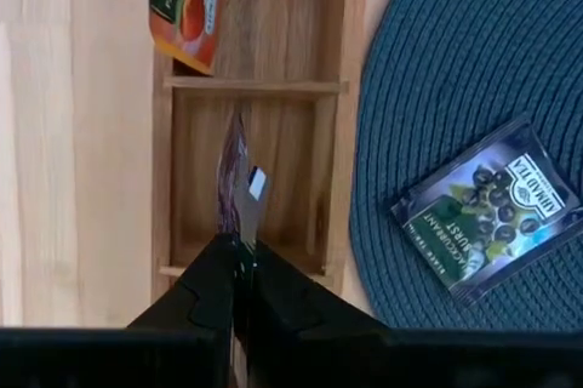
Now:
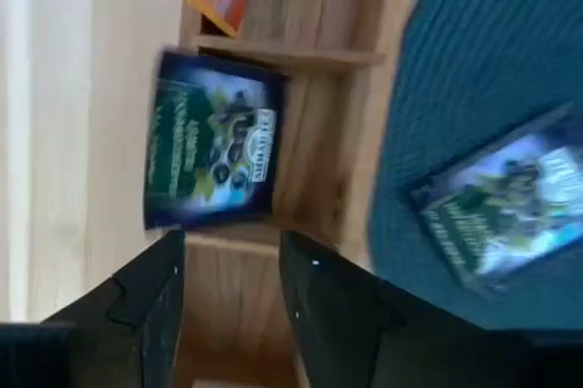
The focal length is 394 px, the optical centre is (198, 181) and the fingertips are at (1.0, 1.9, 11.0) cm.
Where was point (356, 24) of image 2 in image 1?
[321, 53]
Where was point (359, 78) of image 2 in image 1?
[327, 106]
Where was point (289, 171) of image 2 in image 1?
[271, 195]
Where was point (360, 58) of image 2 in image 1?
[326, 88]
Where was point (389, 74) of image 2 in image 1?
[355, 99]
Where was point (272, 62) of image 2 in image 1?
[244, 96]
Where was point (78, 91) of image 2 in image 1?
[61, 132]
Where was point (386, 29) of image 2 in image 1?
[347, 58]
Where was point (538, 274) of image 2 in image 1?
[516, 277]
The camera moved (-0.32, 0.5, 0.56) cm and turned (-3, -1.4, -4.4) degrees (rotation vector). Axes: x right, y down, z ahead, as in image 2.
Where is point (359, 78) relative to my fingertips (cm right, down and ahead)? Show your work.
In image 1: (327, 106)
Lens distortion: small
Without the rotation = (327, 106) rotated by (3, 1.4, 4.4) degrees = (346, 94)
Disparity in y = 94 - 78 = 16 px
Pixels from centre = 94 - 181 = -87 px
Depth = (focal length * move down - pixels from centre * move ahead) / disparity = (394 * 0.5 - (-87) * 0.56) / 16 = (197 - (-48.72)) / 16 = 245.72 / 16 = 15.4 cm
Right of the camera = (x - centre x) * depth / focal length = (359 - 198) * 15.4 / 394 = 6.3 cm
Down from the camera = (y - centre y) * depth / focal length = (78 - 181) * 15.4 / 394 = -4.0 cm
Offset = (right, down, depth) - fingertips = (6.3, -4.0, 15.4) - (1.0, 1.9, 11.0) = (5.3, -5.9, 4.4) cm
If I closed now, would that point be between the fingertips? no
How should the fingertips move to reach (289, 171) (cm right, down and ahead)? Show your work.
In image 1: (271, 195)
Lens distortion: small, but the parallax is too slight for a reliable depth
Depth ~ 19.4 cm
Right of the camera = (x - centre x) * depth / focal length = (289 - 198) * 19.4 / 394 = 4.5 cm
Down from the camera = (y - centre y) * depth / focal length = (171 - 181) * 19.4 / 394 = -0.5 cm
Offset = (right, down, depth) - fingertips = (4.5, -0.5, 19.4) - (1.0, 1.9, 11.0) = (3.5, -2.4, 8.4) cm
If I closed now, would that point be between the fingertips? no
